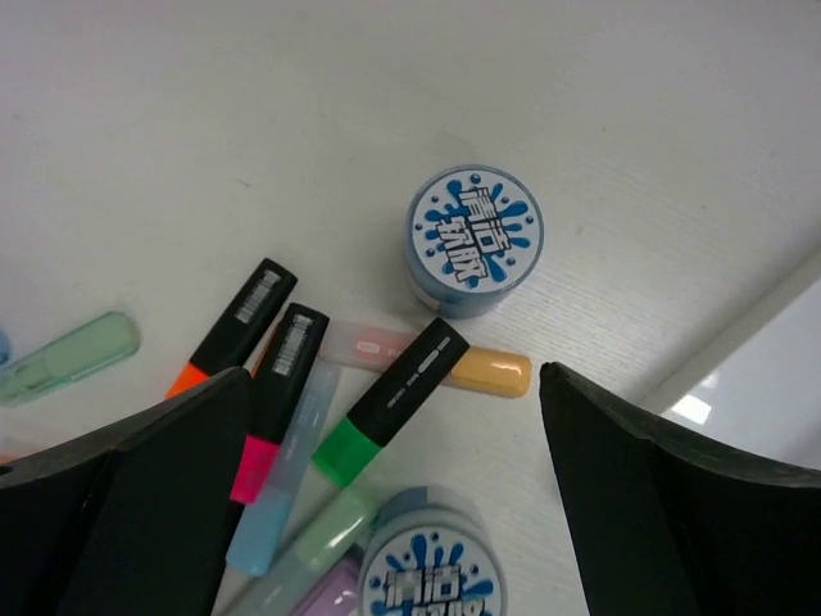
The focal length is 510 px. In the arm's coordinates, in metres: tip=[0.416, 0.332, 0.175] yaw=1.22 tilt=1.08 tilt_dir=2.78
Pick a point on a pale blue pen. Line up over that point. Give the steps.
Pale blue pen: pixel (258, 535)
Going straight down, the gripper lands at: (404, 394)
Gap right in the picture ≈ -0.076 m
Gap up in the picture ≈ -0.071 m
Picture right, in the arm's axes = (cos(yaw), sin(yaw)) = (cos(1.22), sin(1.22)) = (0.344, 0.939)
Picture up, in the arm's axes = (-sin(yaw), cos(yaw)) = (-0.939, 0.344)
Move = gap right × picture right + gap up × picture up = -0.076 × (0.344, 0.939) + (-0.071) × (-0.939, 0.344) = (0.041, -0.096) m
Target = tip + move = (0.416, 0.332) + (0.041, -0.096) = (0.457, 0.236) m
Distance to move = √(0.041² + (-0.096)²) = 0.104 m
Lined up before the move (within 0.02 m)? 0.104 ≥ 0.02, so no
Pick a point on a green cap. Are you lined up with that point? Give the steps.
Green cap: pixel (347, 449)
Going straight down, the gripper lands at: (404, 394)
Gap right in the picture ≈ -0.030 m
Gap up in the picture ≈ -0.028 m
Picture right, in the arm's axes = (cos(yaw), sin(yaw)) = (cos(1.22), sin(1.22)) = (0.344, 0.939)
Picture up, in the arm's axes = (-sin(yaw), cos(yaw)) = (-0.939, 0.344)
Move = gap right × picture right + gap up × picture up = -0.030 × (0.344, 0.939) + (-0.028) × (-0.939, 0.344) = (0.016, -0.038) m
Target = tip + move = (0.416, 0.332) + (0.016, -0.038) = (0.432, 0.294) m
Distance to move = √(0.016² + (-0.038)²) = 0.041 m
Lined up (within 0.02 m)? 0.041 ≥ 0.02, so no
